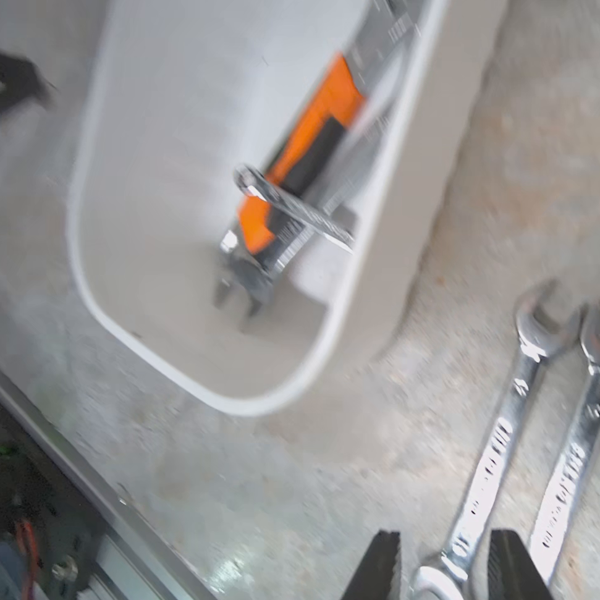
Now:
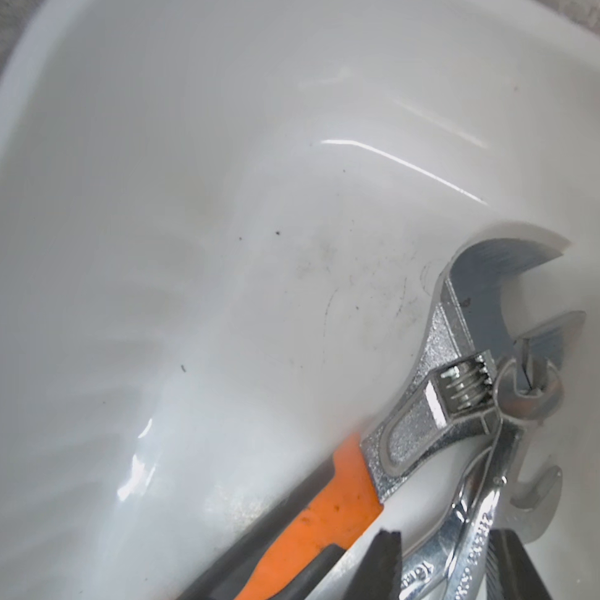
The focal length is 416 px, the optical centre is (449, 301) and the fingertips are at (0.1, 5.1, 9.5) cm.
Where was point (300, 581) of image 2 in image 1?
[316, 147]
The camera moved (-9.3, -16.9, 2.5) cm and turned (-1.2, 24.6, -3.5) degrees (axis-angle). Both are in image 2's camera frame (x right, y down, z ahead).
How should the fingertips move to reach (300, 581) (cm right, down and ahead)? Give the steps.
Match in image 1: (316, 147)
Lens distortion: small
Without the rotation = (316, 147) rotated by (1.2, -24.6, 3.5) degrees = (82, 75)
Shift in y = 75 - 581 = -506 px
Pixels from centre = 75 - 301 = -226 px
Depth = (focal length * move down - pixels from centre * move ahead) / shift = (416 * (-16.9) - (-226) * 2.5) / (-506) = (-7030.4 - (-565)) / (-506) = -6465.4 / (-506) = 12.8 cm
Right of the camera: about -4.6 cm
Down from the camera: about 8.0 cm
From the fingertips = (right, down, depth) - fingertips = (-4.6, 8.0, 12.8) - (0.1, 5.1, 9.5) = (-4.7, 2.9, 3.3) cm
Between the fingers? no
